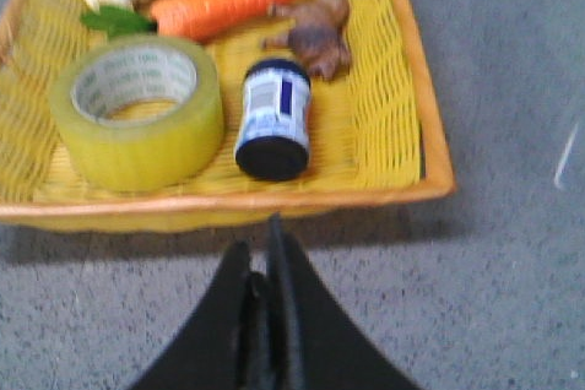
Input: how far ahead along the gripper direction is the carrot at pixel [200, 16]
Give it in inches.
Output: 14.9 in in the pointing direction.
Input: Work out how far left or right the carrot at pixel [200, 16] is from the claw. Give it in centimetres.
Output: That's 4.7 cm to the left.
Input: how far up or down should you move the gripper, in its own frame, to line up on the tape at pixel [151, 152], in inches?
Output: It's 3.0 in down.
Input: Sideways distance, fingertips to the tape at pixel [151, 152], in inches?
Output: It's 2.6 in to the left.
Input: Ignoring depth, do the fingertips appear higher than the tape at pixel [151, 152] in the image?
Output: No.
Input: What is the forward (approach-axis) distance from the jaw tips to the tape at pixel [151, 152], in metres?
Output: 0.237 m along the approach axis.
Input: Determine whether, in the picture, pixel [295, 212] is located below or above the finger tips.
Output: Pixel [295, 212] appears above the finger tips in the picture.
